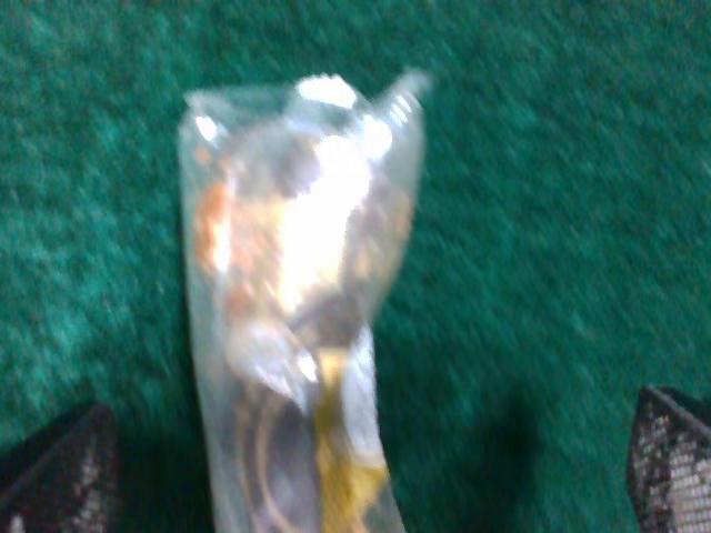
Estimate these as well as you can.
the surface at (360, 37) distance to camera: 5.4in
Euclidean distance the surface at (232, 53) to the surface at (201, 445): 3.3in
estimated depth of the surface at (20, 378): 5.7in
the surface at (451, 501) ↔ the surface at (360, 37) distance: 4.0in
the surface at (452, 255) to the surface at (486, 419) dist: 1.5in
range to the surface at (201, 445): 5.9in
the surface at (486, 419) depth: 6.0in
